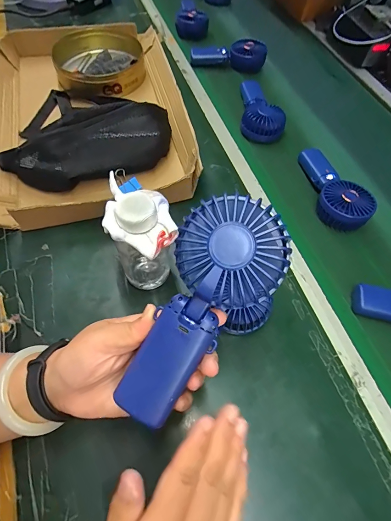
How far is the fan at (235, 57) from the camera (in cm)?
75.0
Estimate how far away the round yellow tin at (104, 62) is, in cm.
66.0
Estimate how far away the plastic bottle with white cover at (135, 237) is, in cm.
37.0
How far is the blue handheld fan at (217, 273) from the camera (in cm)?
22.5
